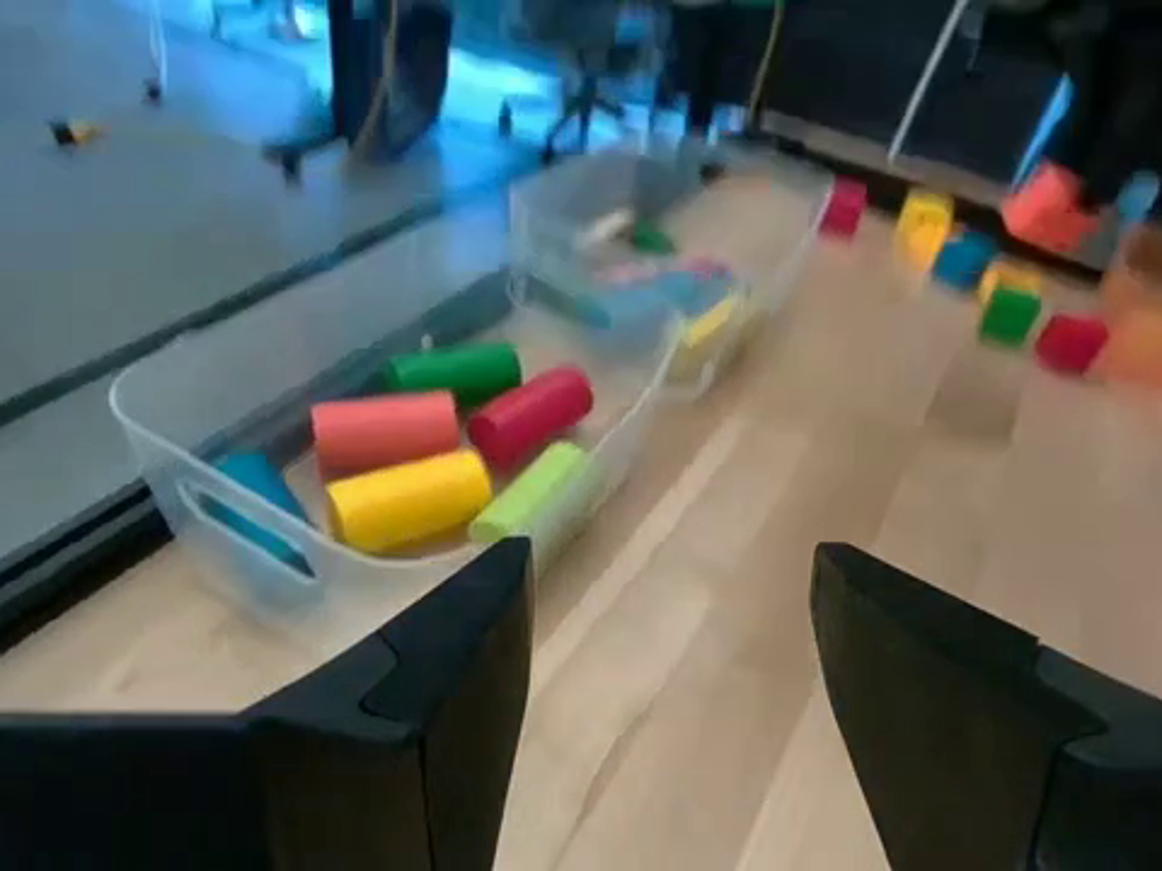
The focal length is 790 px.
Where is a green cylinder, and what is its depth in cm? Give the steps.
Location: (475, 371)
Opposite edges: (386, 375), (519, 375)
Size in the image = 519 − 386 = 133 px
Actual size ≈ 6.3 cm
Distance = focal length × actual size ÷ size in the image = 790 × 6.3 ÷ 133 = 37.4 cm
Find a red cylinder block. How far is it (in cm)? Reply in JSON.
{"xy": [519, 422], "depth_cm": 35.2}
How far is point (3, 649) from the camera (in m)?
0.264
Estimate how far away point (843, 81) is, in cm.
271.6
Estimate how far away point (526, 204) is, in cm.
44.1
